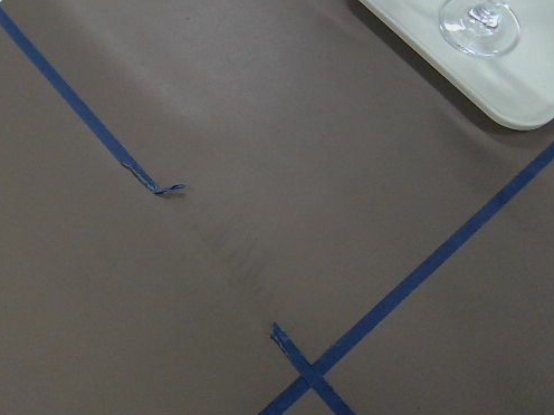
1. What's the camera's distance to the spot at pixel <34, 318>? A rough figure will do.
34cm
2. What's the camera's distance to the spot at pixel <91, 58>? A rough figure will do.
43cm
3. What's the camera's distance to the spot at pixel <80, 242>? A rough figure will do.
36cm
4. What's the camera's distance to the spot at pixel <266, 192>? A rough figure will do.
39cm
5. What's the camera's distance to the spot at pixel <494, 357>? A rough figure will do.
35cm
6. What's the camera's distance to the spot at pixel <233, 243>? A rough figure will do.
37cm
